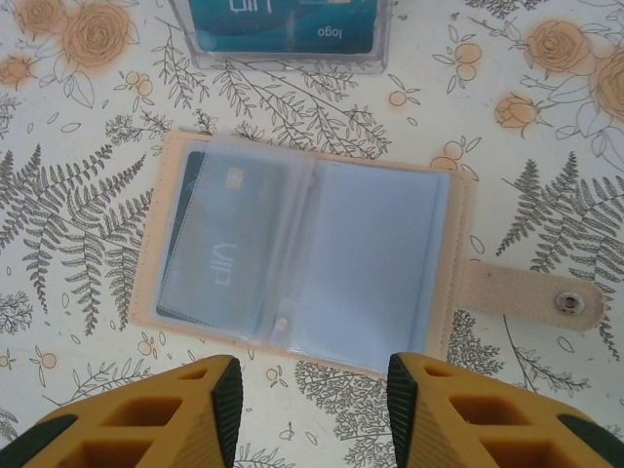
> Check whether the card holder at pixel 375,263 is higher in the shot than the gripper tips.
Yes.
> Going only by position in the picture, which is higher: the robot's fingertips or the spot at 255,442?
The robot's fingertips.
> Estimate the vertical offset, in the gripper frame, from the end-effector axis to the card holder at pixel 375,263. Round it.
Down by 2 cm.
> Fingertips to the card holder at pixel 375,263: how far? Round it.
10 cm.
